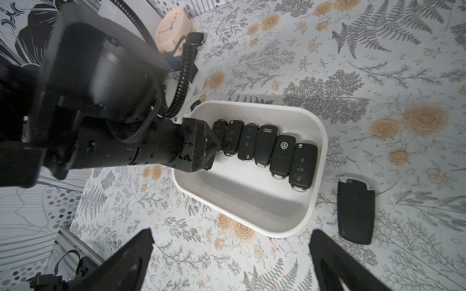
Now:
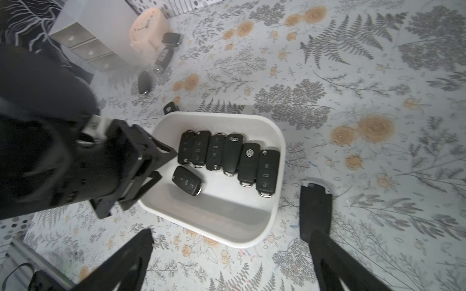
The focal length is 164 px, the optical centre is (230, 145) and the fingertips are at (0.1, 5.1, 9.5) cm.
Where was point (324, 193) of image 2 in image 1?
[365, 189]
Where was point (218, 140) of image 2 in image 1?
[250, 130]
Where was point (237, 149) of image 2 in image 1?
[270, 141]
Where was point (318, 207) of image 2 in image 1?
[359, 204]
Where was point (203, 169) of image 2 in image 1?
[234, 158]
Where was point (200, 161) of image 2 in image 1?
[231, 150]
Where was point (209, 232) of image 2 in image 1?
[243, 219]
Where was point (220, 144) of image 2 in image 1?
[253, 134]
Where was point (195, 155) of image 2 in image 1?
[227, 144]
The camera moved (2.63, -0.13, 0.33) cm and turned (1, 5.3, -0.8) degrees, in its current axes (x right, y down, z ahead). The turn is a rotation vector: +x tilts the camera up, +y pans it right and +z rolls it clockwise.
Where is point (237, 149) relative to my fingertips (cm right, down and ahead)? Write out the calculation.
In image 1: (270, 141)
Lens distortion: small, but non-square pixels can throw off triangulation
Depth by eye: about 28.0 cm
Right of the camera = (x - centre x) * depth / focal length = (237 - 230) * 28.0 / 164 = 1.2 cm
Down from the camera = (y - centre y) * depth / focal length = (149 - 145) * 28.0 / 164 = 0.7 cm
Offset = (right, down, depth) - fingertips = (1.2, 0.7, 28.0) - (0.1, 5.1, 9.5) = (1.1, -4.4, 18.5) cm
Between the fingers? no
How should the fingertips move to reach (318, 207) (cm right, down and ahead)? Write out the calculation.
In image 1: (359, 204)
Lens distortion: small
With the camera's turn undone = (359, 204) rotated by (-1, -5.3, 0.8) degrees = (336, 205)
Parallax in x = 336 - 318 = 18 px
Pixels from centre = 336 - 230 = 106 px
Depth = (focal length * move right - pixels from centre * move ahead) / parallax = (164 * 2.63 - 106 * 0.33) / 18 = (431.32 - 34.98) / 18 = 396.34 / 18 = 22.0 cm
Right of the camera: about 12.0 cm
Down from the camera: about 7.8 cm
Offset = (right, down, depth) - fingertips = (12.0, 7.8, 22.0) - (0.1, 5.1, 9.5) = (11.9, 2.7, 12.5) cm
Between the fingers? no
